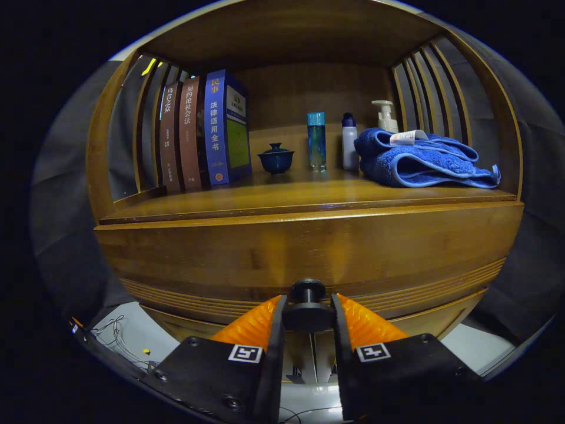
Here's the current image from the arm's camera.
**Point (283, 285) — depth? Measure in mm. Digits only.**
131

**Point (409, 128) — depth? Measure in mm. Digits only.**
360

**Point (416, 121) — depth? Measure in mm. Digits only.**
318

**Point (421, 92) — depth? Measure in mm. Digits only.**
256

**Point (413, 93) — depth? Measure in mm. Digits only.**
289

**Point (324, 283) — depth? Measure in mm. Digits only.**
127

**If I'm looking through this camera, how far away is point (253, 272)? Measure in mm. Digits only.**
130

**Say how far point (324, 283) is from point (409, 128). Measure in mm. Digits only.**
472

